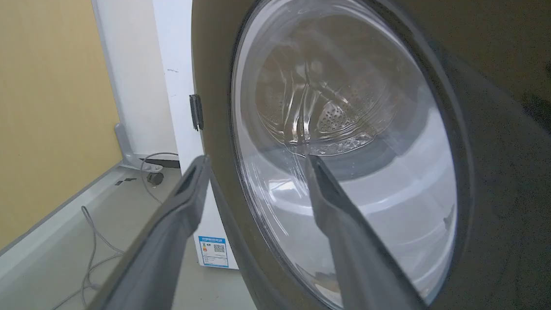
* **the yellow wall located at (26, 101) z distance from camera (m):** 0.633
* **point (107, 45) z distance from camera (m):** 0.886
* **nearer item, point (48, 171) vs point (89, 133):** point (48, 171)
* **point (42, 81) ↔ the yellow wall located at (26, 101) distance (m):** 0.079
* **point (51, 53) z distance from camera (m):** 0.684
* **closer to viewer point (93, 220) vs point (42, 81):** point (42, 81)
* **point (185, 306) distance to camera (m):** 0.576
